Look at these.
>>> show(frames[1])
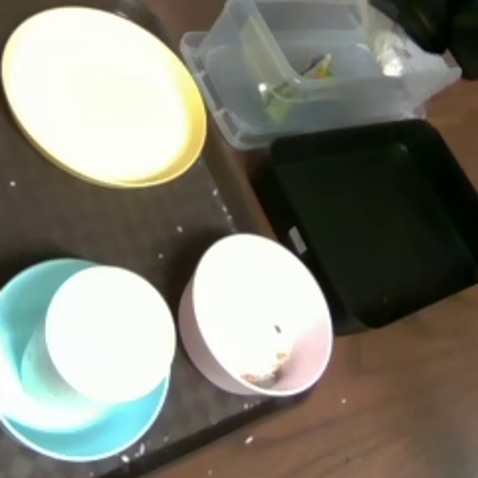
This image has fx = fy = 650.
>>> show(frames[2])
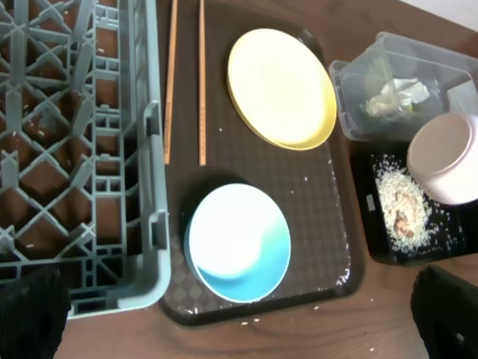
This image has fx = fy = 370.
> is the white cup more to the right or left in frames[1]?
Left
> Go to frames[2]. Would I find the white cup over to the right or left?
Right
